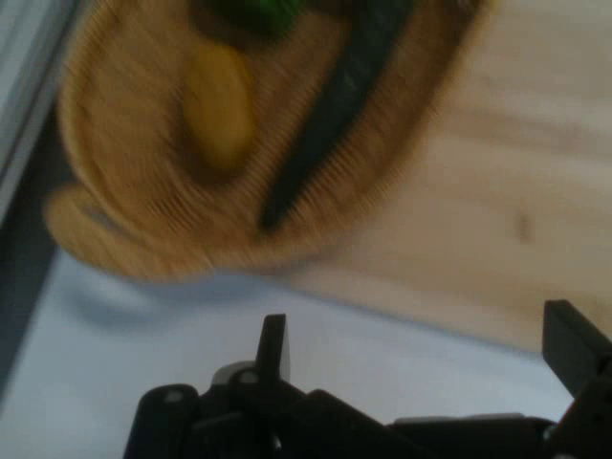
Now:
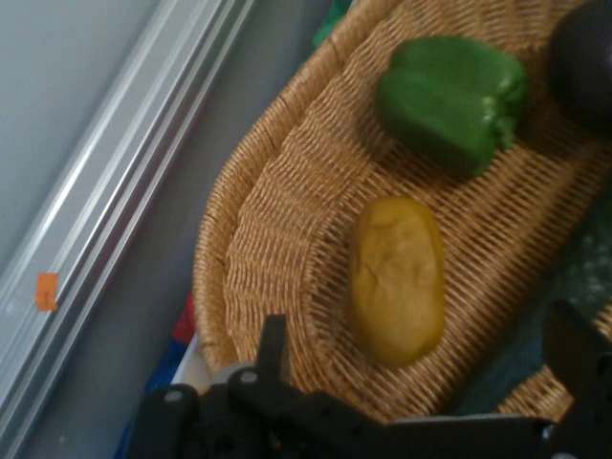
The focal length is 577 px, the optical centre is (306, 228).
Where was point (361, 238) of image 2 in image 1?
[190, 79]
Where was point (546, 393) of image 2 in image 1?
[332, 174]
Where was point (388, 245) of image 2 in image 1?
[209, 79]
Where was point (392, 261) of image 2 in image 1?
[212, 90]
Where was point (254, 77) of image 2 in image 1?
out of view
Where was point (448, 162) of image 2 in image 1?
[256, 24]
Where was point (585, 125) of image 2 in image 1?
out of view
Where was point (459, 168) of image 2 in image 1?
[265, 29]
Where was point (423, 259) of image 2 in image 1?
[235, 87]
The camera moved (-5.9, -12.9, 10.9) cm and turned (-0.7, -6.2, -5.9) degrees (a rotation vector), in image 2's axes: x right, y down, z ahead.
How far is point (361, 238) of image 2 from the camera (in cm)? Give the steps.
Same point in image 1: (190, 79)
Lens distortion: small
With the camera's turn undone = (190, 79) rotated by (0.7, 6.2, 5.9) degrees = (269, 66)
Disparity in y = 66 − 238 = -172 px
Pixels from centre = 66 − 228 = -162 px
Depth = (focal length × move down − pixels from centre × move ahead) / disparity = (577 × (-12.9) − (-162) × 10.9) / (-172) = (-7443.3 − (-1765.8)) / (-172) = -5677.5 / (-172) = 33.0 cm
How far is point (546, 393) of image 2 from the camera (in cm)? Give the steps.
Same point in image 1: (332, 174)
Lens distortion: small
With the camera's turn undone = (332, 174) rotated by (0.7, 6.2, 5.9) degrees = (401, 172)
Disparity in y = 172 − 393 = -221 px
Pixels from centre = 172 − 228 = -56 px
Depth = (focal length × move down − pixels from centre × move ahead) / disparity = (577 × (-12.9) − (-56) × 10.9) / (-221) = (-7443.3 − (-610.4)) / (-221) = -6832.9 / (-221) = 30.9 cm
